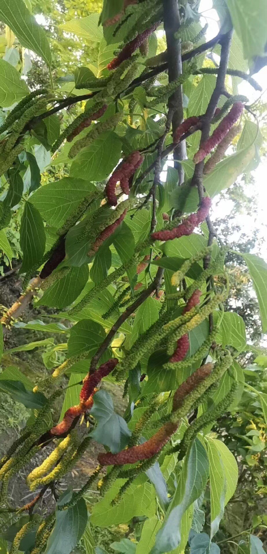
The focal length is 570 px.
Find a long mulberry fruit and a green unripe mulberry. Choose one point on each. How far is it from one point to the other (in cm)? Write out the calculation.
Long mulberry fruit: pixel (140, 448), depth ≈ 54.7 cm
Green unripe mulberry: pixel (23, 122), depth ≈ 60.6 cm
Difference across the image ≈ 35.3 cm
Depth difference = 60.6 - 54.7 = 5.9 cm
Straight-line distance = sqrt(difference across the image^2 + depth difference^2) = sqrt(35.3^2 + 5.9^2) = 35.8 cm
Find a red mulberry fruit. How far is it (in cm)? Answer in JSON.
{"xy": [219, 132], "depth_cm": 56.2}
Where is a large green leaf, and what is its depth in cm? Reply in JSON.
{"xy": [31, 237], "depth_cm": 69.5}
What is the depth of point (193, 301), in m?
0.53
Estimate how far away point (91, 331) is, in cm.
67.4
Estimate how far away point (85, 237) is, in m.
0.59
